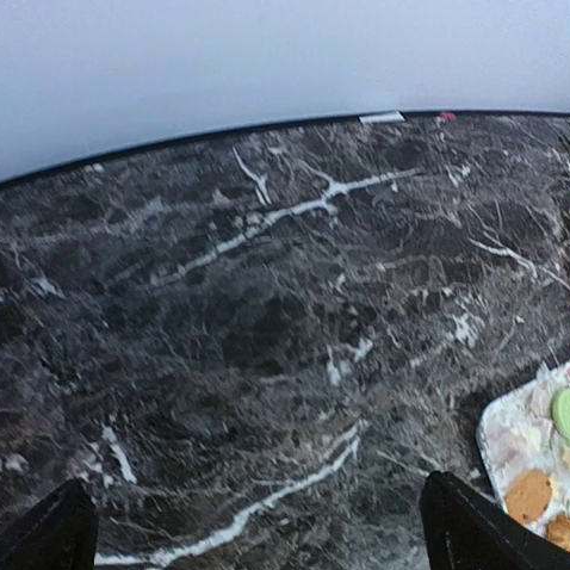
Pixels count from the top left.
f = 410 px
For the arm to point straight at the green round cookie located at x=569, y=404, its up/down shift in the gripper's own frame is 4.0 inches down.
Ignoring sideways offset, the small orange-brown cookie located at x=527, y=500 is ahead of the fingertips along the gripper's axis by 3.0 inches.
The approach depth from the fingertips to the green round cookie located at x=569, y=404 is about 5.2 inches.
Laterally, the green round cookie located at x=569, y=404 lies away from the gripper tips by 10.0 inches to the right.
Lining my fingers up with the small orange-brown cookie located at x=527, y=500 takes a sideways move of 7.6 inches to the right.
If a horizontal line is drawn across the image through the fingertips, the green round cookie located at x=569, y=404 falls above it.
